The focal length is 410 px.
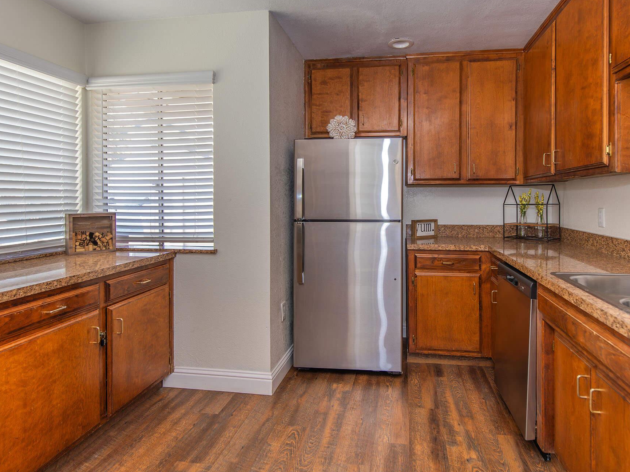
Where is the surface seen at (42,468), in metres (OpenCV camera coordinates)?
(-1.19, 1.02, 1.88)

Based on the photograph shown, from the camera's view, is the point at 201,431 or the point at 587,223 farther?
the point at 587,223

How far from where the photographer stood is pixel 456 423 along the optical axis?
2256mm

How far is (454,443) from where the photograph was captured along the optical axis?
206 centimetres

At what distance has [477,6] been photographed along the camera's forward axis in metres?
2.39

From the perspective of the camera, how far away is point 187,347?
2.80m

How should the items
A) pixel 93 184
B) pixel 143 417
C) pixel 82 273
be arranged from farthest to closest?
1. pixel 93 184
2. pixel 143 417
3. pixel 82 273

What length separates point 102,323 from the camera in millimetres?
2174

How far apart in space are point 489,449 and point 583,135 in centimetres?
165

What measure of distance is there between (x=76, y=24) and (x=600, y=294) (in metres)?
3.37

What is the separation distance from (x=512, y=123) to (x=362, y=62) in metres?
1.30

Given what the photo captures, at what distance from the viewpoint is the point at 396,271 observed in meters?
2.83

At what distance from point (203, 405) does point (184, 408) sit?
0.36 feet

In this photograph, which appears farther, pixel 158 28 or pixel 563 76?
pixel 158 28

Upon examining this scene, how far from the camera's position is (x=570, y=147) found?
215 centimetres

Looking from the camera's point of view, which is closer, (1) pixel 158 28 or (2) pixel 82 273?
(2) pixel 82 273

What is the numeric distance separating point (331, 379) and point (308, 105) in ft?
7.11

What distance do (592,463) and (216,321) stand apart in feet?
6.94

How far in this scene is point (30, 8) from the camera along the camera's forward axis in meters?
2.42

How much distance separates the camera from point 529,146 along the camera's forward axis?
2927 mm

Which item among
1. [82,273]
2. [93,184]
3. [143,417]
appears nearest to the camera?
[82,273]

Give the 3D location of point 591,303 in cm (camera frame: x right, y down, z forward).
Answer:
(93, 23, 132)

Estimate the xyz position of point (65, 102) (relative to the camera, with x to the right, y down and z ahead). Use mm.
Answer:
(-1616, -873, 2702)
